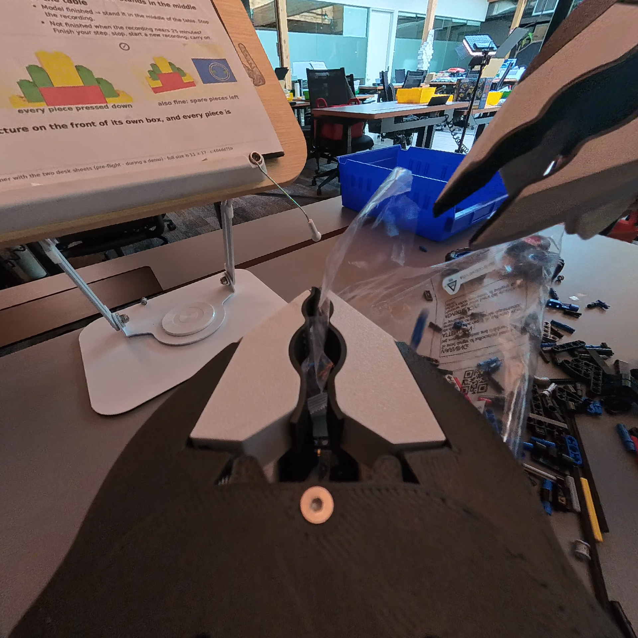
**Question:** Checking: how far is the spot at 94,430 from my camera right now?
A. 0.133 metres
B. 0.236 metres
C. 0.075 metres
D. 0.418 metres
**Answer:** B. 0.236 metres

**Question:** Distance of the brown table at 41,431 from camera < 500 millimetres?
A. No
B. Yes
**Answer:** B. Yes

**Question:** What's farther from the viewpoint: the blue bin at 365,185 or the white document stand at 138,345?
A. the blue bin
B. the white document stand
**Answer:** A. the blue bin

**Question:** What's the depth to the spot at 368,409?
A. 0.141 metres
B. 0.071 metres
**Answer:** B. 0.071 metres

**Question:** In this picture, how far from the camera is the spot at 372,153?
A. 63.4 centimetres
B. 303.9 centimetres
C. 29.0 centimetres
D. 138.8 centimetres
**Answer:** A. 63.4 centimetres

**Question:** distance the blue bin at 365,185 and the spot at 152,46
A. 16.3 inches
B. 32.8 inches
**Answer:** A. 16.3 inches

